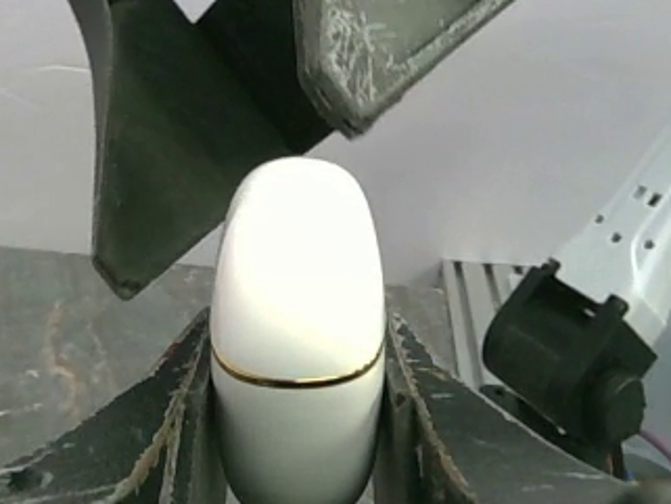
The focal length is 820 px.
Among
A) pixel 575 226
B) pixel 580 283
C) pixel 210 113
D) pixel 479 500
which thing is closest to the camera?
pixel 479 500

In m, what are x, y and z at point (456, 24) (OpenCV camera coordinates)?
(0.022, -0.042, 0.149)

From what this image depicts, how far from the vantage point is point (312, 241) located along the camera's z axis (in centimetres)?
10.6

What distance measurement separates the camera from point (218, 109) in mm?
226

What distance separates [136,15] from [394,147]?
0.552 m

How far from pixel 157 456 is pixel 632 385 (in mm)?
416

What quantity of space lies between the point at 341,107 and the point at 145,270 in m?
0.079

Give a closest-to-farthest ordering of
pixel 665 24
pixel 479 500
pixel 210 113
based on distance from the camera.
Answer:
pixel 479 500, pixel 210 113, pixel 665 24

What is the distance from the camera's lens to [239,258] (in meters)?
0.104

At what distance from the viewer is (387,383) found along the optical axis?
11.2 centimetres

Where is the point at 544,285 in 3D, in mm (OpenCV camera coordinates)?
(120, 19, 477)

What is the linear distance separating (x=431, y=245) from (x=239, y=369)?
0.713 meters

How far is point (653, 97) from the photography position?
2.414 ft

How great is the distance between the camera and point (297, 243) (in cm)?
10.5

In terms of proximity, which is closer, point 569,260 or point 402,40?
point 402,40

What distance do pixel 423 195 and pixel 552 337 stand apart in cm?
34.0

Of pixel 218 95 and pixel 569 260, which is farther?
pixel 569 260

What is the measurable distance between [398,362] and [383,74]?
1.89 inches

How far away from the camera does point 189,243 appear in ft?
0.656

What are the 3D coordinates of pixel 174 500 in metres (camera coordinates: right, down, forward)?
(-0.015, 0.023, 0.077)

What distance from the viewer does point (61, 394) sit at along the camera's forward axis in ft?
1.928

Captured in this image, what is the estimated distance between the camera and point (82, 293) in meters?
0.708

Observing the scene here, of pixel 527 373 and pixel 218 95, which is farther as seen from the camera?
pixel 527 373
